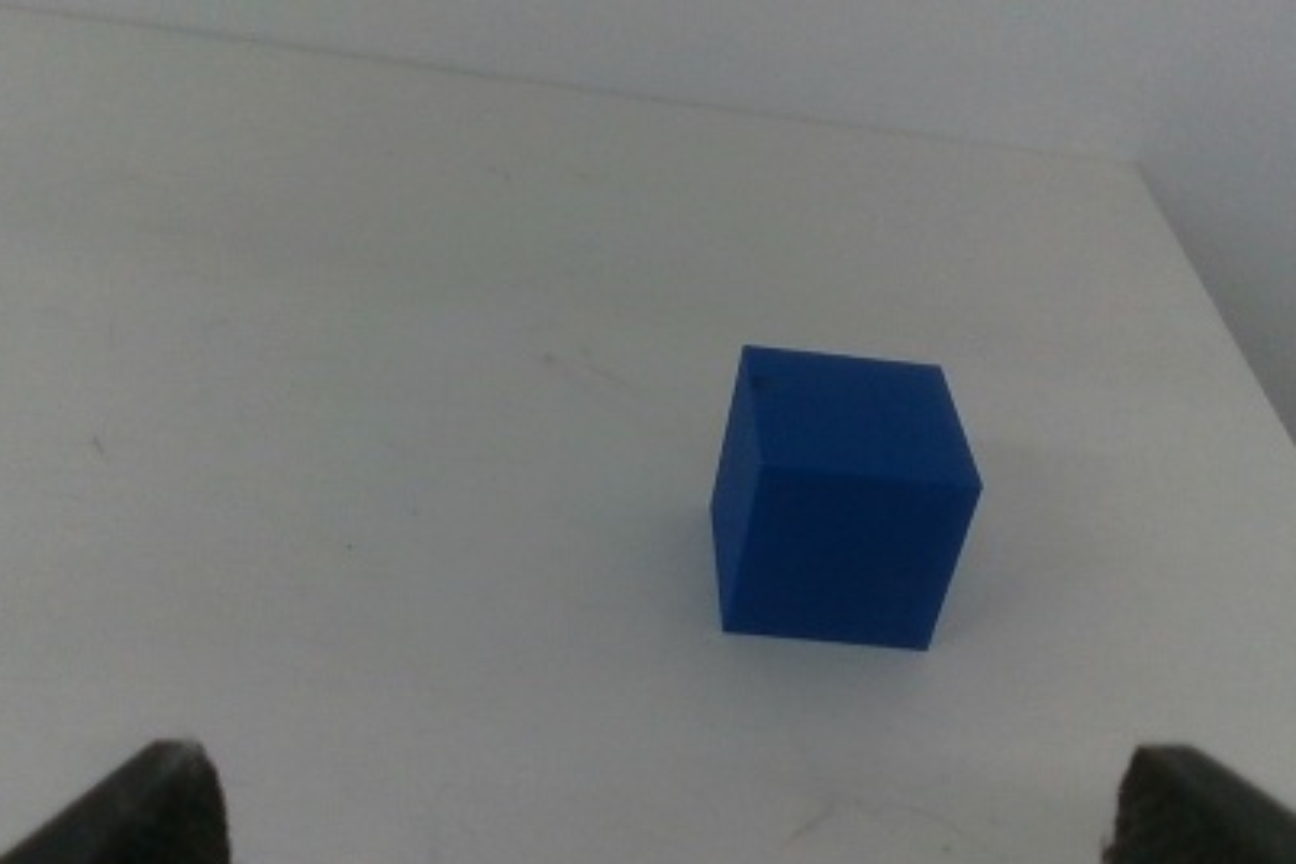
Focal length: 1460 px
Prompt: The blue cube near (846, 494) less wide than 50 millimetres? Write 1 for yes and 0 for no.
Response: 0

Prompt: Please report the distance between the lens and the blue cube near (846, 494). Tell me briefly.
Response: Somewhere near 330 millimetres.

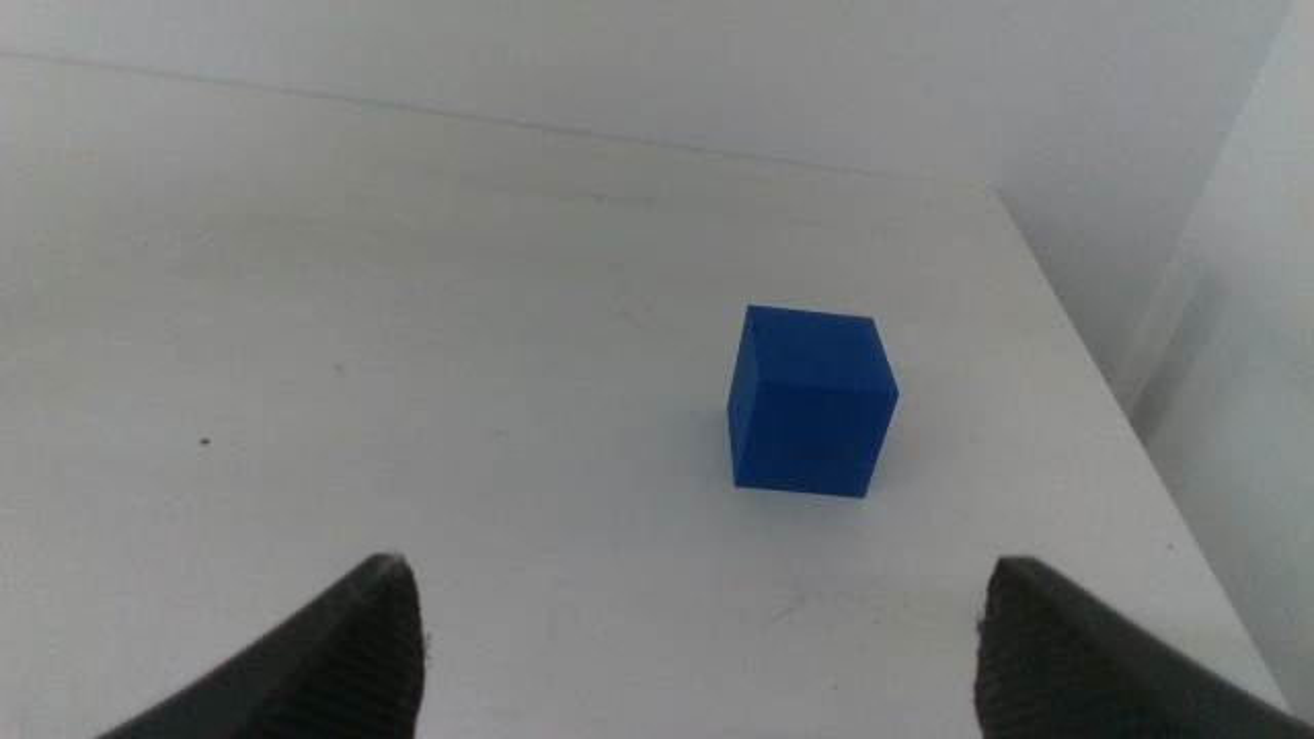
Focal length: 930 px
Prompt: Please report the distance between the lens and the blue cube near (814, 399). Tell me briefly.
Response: Somewhere near 332 millimetres.

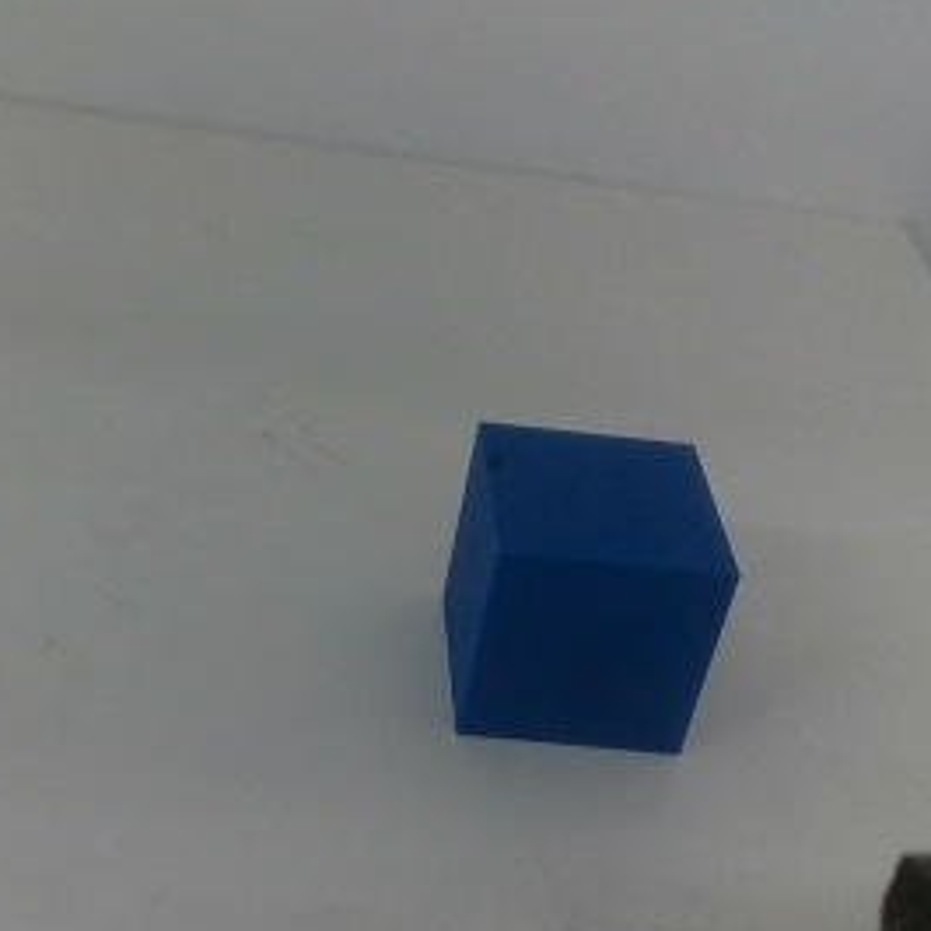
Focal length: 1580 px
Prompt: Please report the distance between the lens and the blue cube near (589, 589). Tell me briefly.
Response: Somewhere near 330 millimetres.

